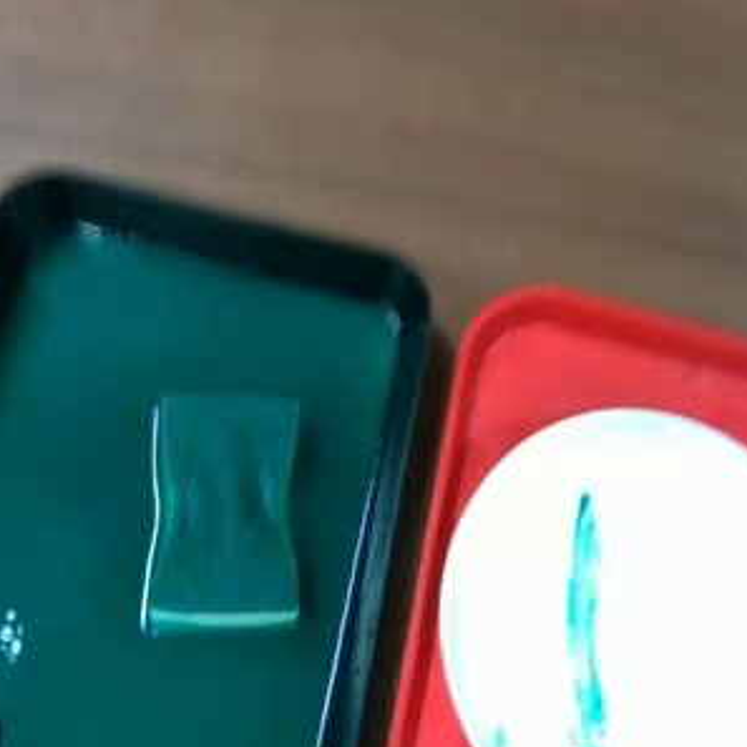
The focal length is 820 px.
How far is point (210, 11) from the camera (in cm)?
44.4
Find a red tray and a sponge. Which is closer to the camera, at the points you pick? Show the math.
Red tray: at (569, 353), depth ≈ 40.1 cm
Sponge: at (225, 569), depth ≈ 30.5 cm
Depths: 30.5 < 40.1
Closer to the camera: sponge
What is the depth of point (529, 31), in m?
0.484
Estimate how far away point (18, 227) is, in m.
0.348
